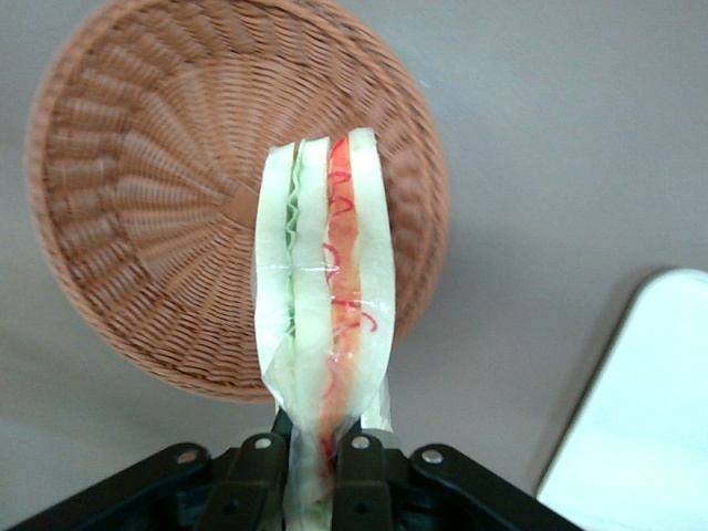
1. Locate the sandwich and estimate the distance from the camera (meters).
(328, 299), 0.14 metres
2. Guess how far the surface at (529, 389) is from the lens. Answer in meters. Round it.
It's roughly 0.37 metres from the lens.
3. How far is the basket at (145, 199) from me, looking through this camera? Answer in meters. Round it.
That's 0.34 metres.
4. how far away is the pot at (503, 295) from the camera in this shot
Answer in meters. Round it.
This image doesn't seem to have a pot in it.
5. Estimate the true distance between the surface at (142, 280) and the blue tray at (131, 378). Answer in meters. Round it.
I don't see a blue tray.
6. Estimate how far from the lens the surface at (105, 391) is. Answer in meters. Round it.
Maybe 0.41 metres.
